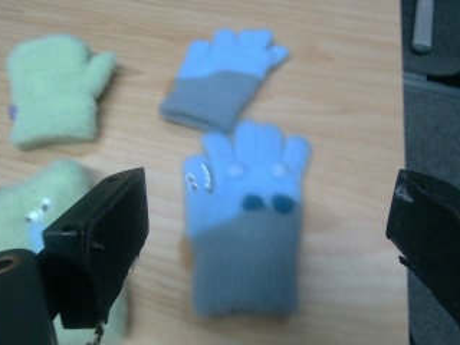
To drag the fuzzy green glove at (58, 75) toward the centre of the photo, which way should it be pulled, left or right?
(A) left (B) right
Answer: B
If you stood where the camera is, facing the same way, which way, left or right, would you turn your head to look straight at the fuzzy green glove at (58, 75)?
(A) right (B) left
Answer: B
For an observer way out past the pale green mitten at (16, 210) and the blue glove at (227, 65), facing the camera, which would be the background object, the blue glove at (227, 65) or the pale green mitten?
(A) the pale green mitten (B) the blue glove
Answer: A
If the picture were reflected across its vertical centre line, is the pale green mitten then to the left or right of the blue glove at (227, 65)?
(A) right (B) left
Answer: A
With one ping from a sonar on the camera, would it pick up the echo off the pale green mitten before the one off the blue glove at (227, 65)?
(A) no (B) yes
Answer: B
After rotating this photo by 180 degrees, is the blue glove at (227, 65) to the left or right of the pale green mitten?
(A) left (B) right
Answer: A
